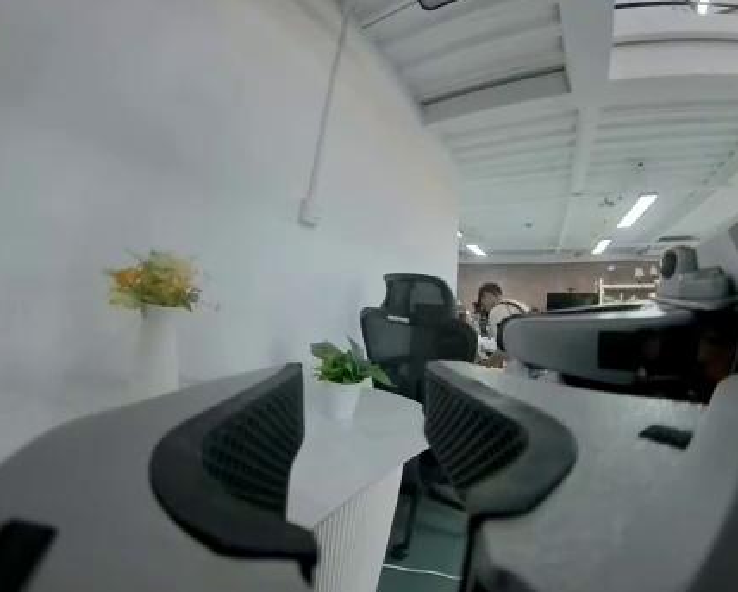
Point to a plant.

x=343, y=363

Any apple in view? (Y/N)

N

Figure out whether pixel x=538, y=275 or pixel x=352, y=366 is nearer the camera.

pixel x=352, y=366

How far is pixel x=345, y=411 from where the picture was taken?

623 mm

